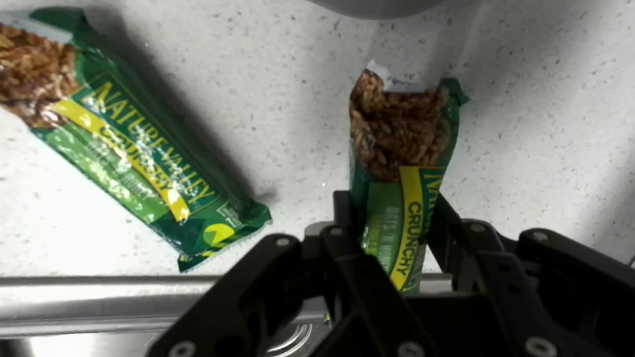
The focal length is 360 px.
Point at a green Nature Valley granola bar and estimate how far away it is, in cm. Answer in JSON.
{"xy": [76, 93], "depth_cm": 12.8}
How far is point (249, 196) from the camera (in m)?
0.190
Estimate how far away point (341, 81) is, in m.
0.172
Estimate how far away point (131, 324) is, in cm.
21.9
